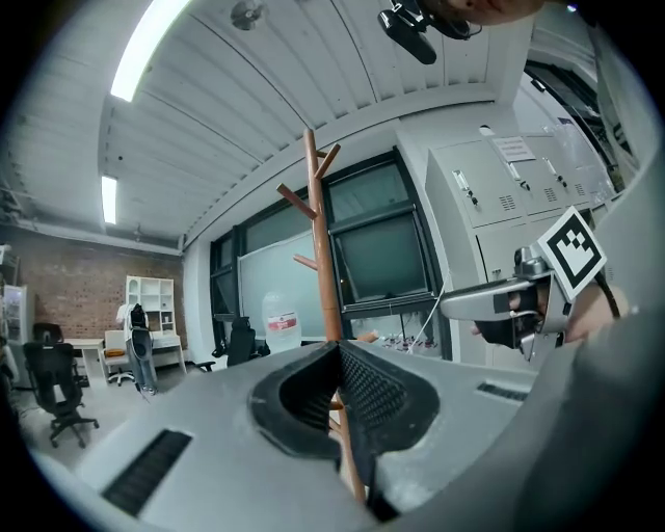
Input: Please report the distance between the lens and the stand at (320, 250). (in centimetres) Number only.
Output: 30.9
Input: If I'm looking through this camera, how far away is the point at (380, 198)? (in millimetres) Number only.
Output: 1618
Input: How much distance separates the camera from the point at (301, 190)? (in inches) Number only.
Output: 75.5
